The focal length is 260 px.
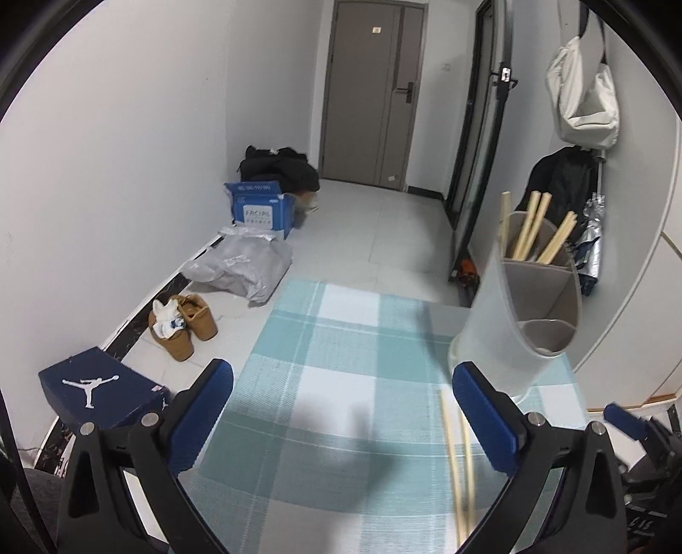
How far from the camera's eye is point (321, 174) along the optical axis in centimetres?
243.4

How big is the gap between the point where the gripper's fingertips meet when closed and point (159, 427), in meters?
0.092

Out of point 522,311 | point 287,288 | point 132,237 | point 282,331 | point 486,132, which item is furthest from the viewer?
point 486,132

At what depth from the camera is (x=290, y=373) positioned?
0.254m

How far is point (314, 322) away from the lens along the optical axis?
314mm

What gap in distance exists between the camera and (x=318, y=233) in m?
1.446

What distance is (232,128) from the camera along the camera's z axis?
1020mm

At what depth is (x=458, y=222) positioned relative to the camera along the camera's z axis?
5.152ft

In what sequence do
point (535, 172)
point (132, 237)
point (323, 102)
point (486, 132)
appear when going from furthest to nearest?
point (323, 102), point (486, 132), point (132, 237), point (535, 172)

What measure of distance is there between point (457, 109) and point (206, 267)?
2.318 m

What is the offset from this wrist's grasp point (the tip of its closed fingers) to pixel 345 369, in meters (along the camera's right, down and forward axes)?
(0.005, 0.047, 0.135)

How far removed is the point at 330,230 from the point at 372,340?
4.152ft

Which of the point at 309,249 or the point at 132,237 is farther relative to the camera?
the point at 309,249

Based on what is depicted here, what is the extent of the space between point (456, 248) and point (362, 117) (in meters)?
1.606

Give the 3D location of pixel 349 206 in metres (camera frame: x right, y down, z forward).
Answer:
(0.065, -0.609, 1.846)

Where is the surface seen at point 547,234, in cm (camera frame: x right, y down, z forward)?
(21.1, -5.7, 20.1)

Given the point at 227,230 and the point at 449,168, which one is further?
the point at 449,168

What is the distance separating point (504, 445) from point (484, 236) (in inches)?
50.06

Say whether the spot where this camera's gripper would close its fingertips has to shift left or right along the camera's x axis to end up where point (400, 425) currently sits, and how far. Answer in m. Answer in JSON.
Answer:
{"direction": "right", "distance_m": 0.056}

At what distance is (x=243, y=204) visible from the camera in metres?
1.203

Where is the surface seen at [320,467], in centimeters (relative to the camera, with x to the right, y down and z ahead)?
(-1.6, 14.6, 18.1)

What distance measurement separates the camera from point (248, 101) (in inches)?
41.52

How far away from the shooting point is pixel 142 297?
744mm

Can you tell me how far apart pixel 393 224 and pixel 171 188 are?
1330 millimetres

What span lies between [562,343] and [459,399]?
168 millimetres

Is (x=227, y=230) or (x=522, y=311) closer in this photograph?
(x=522, y=311)

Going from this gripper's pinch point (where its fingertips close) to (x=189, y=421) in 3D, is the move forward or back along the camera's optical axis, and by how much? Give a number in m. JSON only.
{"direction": "back", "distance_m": 0.064}
